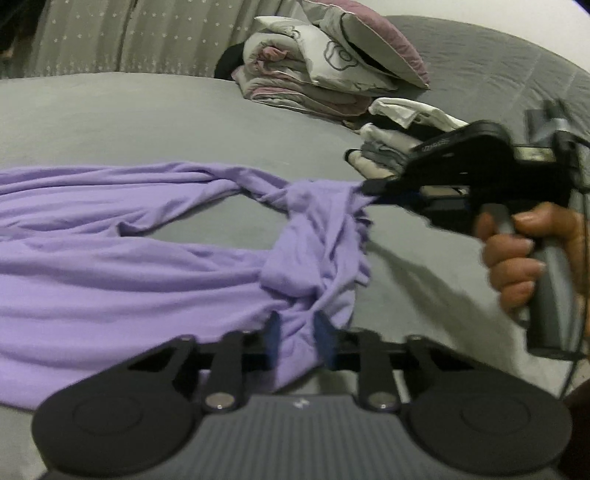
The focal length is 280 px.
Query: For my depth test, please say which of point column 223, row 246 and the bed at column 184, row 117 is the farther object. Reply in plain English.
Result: The bed at column 184, row 117, it's more distant.
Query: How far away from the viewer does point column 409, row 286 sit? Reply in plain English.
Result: The depth is 24.7 cm.
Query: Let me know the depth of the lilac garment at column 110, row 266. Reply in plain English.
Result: Roughly 14.5 cm.
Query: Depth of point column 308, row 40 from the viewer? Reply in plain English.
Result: It's roughly 76.6 cm from the lens.
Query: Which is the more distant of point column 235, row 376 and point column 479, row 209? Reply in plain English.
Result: I think point column 479, row 209.
